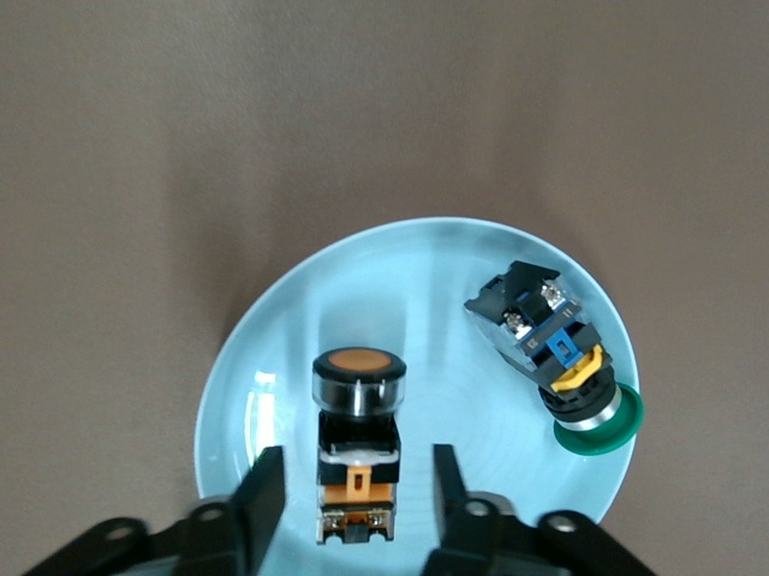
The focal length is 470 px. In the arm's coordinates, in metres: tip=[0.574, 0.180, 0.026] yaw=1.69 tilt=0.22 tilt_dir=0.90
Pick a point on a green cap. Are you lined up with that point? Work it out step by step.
Green cap: at (602, 432)
Going straight down, the gripper lands at: (359, 469)
Gap right in the picture ≈ 0.099 m
Gap up in the picture ≈ -0.001 m
Picture right, in the arm's axes = (cos(yaw), sin(yaw)) = (cos(1.69), sin(1.69)) = (-0.119, 0.993)
Picture up, in the arm's axes = (-sin(yaw), cos(yaw)) = (-0.993, -0.119)
Move = gap right · picture right + gap up · picture up = 0.099 · (-0.119, 0.993) + (-0.001) · (-0.993, -0.119) = (-0.011, 0.098) m
New position = tip + move = (0.574, 0.180) + (-0.011, 0.098) = (0.563, 0.278) m
Distance to move = √((-0.011)² + 0.098²) = 0.099 m
Lined up (within 0.02 m)? 0.099 ≥ 0.02, so no
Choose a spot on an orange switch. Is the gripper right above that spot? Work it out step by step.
Orange switch: at (358, 414)
Going straight down, the gripper lands at: (359, 469)
Gap right in the picture ≈ 0.001 m
Gap up in the picture ≈ 0.021 m
Picture right, in the arm's axes = (cos(yaw), sin(yaw)) = (cos(1.69), sin(1.69)) = (-0.119, 0.993)
Picture up, in the arm's axes = (-sin(yaw), cos(yaw)) = (-0.993, -0.119)
Move = gap right · picture right + gap up · picture up = 0.001 · (-0.119, 0.993) + 0.021 · (-0.993, -0.119) = (-0.021, -0.002) m
New position = tip + move = (0.574, 0.180) + (-0.021, -0.002) = (0.553, 0.178) m
Distance to move = √((-0.021)² + (-0.002)²) = 0.021 m
Lined up (within 0.02 m)? 0.021 ≥ 0.02, so no
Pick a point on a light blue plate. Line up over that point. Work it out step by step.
Light blue plate: at (421, 276)
Going straight down, the gripper lands at: (359, 469)
Gap right in the picture ≈ 0.030 m
Gap up in the picture ≈ 0.061 m
Picture right, in the arm's axes = (cos(yaw), sin(yaw)) = (cos(1.69), sin(1.69)) = (-0.119, 0.993)
Picture up, in the arm's axes = (-sin(yaw), cos(yaw)) = (-0.993, -0.119)
Move = gap right · picture right + gap up · picture up = 0.030 · (-0.119, 0.993) + 0.061 · (-0.993, -0.119) = (-0.064, 0.023) m
New position = tip + move = (0.574, 0.180) + (-0.064, 0.023) = (0.510, 0.203) m
Distance to move = √((-0.064)² + 0.023²) = 0.068 m
Lined up already (within 0.02 m)? 0.068 ≥ 0.02, so no
